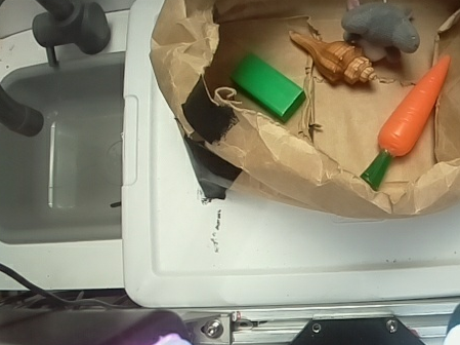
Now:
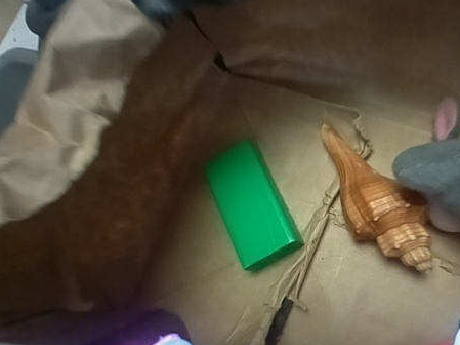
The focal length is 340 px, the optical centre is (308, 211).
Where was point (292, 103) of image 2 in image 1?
[264, 27]
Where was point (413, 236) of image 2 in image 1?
[362, 61]
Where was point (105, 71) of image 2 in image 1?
[206, 3]
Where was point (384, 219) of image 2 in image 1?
[345, 58]
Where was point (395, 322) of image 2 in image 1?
[369, 117]
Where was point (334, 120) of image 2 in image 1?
[294, 27]
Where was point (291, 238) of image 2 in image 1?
[300, 90]
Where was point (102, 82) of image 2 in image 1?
[203, 11]
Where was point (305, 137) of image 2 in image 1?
[280, 43]
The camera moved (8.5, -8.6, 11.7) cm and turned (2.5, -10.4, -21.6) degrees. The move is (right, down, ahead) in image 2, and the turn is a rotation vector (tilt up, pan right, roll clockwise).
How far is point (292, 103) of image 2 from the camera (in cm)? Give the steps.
In image 1: (264, 27)
Lens distortion: small
Without the rotation = (264, 27) rotated by (-2.5, 10.4, 21.6) degrees = (392, 52)
Disparity in x = 392 - 292 = 100 px
Pixels from centre = 392 - 308 = 84 px
Depth = (focal length × move right - pixels from centre × move ahead) / disparity = (340 × 8.5 - 84 × 11.7) / 100 = (2890 - 982.8) / 100 = 1907.2 / 100 = 19.1 cm
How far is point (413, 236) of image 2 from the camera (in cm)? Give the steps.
In image 1: (362, 61)
Lens distortion: small
Without the rotation = (362, 61) rotated by (-2.5, 10.4, 21.6) degrees = (477, 113)
Disparity in y = 113 - 236 = -123 px
Pixels from centre = 113 - 211 = -98 px
Depth = (focal length × move down - pixels from centre × move ahead) / disparity = (340 × (-8.6) - (-98) × 11.7) / (-123) = (-2924 - (-1146.6)) / (-123) = -1777.4 / (-123) = 14.5 cm
